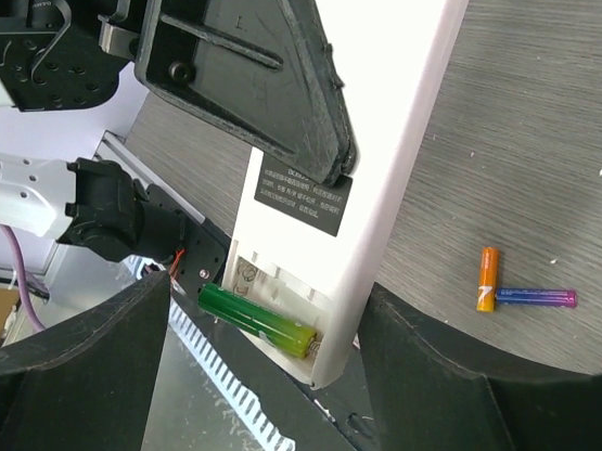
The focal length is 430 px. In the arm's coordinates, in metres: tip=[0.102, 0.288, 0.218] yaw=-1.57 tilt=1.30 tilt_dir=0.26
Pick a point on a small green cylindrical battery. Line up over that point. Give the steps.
Small green cylindrical battery: pixel (294, 338)
Going straight down, the gripper lands at: (260, 287)
Gap right in the picture ≈ 0.018 m
Gap up in the picture ≈ -0.019 m
Picture right, in the arm's axes = (cos(yaw), sin(yaw)) = (cos(-1.57), sin(-1.57)) = (0.001, -1.000)
Picture up, in the arm's axes = (-sin(yaw), cos(yaw)) = (1.000, 0.001)
Move = gap right × picture right + gap up × picture up = 0.018 × (0.001, -1.000) + (-0.019) × (1.000, 0.001) = (-0.019, -0.018) m
New position = tip + move = (0.102, 0.288) + (-0.019, -0.018) = (0.083, 0.270) m
Distance to move = √((-0.019)² + (-0.018)²) = 0.026 m
Lined up before the move (within 0.02 m)? 0.026 ≥ 0.02, so no
